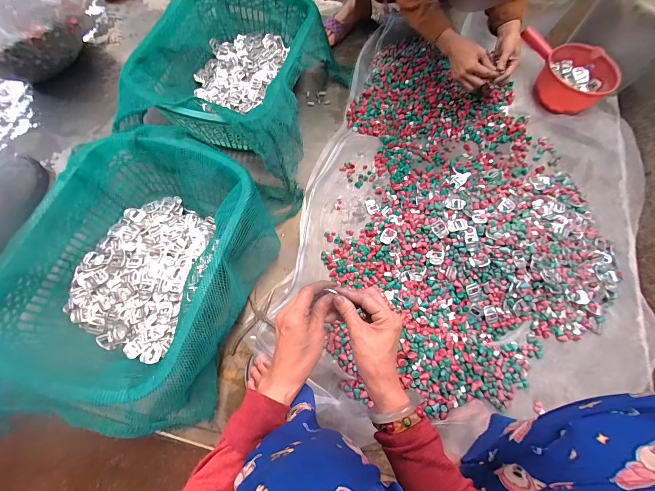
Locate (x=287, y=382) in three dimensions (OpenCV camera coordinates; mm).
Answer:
(-44, 153, 328)

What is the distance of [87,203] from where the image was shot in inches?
23.09

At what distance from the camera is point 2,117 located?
0.80 meters

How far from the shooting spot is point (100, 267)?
23.57 inches

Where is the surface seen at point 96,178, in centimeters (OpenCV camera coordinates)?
(-46.2, -13.4, 59.0)

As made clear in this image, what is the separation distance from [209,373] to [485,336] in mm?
558

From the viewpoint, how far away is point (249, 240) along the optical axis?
1.902ft

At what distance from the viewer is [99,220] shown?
618mm

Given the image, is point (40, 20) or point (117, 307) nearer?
point (117, 307)

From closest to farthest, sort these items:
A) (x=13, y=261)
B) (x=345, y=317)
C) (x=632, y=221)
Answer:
(x=345, y=317), (x=13, y=261), (x=632, y=221)

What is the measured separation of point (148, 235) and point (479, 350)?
2.428 ft

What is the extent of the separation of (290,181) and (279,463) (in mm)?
563

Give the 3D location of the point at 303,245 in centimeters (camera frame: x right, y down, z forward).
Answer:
(-5.3, 0.0, 65.8)

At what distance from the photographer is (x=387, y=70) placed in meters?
0.86

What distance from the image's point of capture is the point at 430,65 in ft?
2.77

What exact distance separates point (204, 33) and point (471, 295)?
3.254 feet

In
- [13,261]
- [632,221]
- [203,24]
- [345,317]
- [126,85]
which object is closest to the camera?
[345,317]

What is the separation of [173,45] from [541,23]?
1.07m

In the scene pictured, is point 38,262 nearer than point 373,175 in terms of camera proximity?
Yes

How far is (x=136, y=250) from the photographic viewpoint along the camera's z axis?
620mm

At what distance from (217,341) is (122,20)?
1.07 metres

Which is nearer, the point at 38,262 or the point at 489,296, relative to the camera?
the point at 38,262

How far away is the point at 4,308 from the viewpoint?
0.49 meters
